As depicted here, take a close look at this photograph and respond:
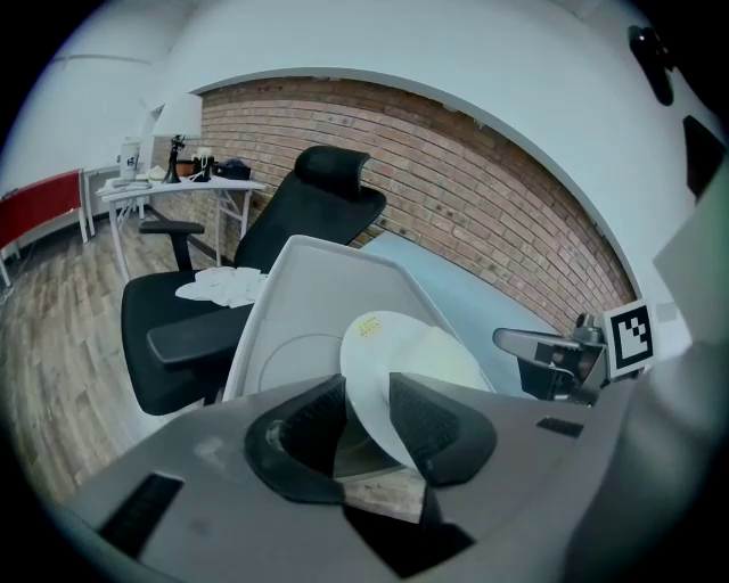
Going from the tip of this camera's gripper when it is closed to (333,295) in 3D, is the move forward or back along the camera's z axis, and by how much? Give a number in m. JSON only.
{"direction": "forward", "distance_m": 0.098}

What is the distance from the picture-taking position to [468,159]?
0.62 meters

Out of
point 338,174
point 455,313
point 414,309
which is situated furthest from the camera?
point 338,174

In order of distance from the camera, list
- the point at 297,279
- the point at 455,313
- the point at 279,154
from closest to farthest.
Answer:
the point at 297,279
the point at 455,313
the point at 279,154

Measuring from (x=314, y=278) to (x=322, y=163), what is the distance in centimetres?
57.0

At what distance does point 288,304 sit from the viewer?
0.536 feet

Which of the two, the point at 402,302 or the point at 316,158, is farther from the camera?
the point at 316,158

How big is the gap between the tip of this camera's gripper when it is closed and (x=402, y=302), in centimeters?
15.8

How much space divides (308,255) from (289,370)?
19.6cm

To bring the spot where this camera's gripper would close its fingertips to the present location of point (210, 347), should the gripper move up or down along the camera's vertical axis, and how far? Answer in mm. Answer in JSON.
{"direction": "down", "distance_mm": 29}

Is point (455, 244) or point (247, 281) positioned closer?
point (247, 281)

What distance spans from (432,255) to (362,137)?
26.68 inches

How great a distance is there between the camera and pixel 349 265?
29.0cm

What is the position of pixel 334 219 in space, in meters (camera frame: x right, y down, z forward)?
(-0.115, -0.246, 0.563)

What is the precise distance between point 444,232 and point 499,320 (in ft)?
1.75

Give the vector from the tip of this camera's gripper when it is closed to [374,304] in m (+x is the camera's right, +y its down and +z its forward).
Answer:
(0.001, -0.035, 0.114)

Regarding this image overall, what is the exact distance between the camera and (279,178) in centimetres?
85.6

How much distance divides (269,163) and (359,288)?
1.13 m

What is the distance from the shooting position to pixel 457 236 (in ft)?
2.55

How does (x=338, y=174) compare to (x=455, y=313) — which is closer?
(x=455, y=313)

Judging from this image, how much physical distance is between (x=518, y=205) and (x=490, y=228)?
19.4cm

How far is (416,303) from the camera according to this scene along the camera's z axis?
0.27m

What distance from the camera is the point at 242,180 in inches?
30.99

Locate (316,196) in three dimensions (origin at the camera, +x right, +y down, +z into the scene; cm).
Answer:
(-20.0, -36.6, 60.7)

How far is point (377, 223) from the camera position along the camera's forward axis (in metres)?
0.85

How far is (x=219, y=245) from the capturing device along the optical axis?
1.16 meters

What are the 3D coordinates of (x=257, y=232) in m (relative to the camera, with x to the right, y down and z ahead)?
(-0.459, -0.242, 0.633)
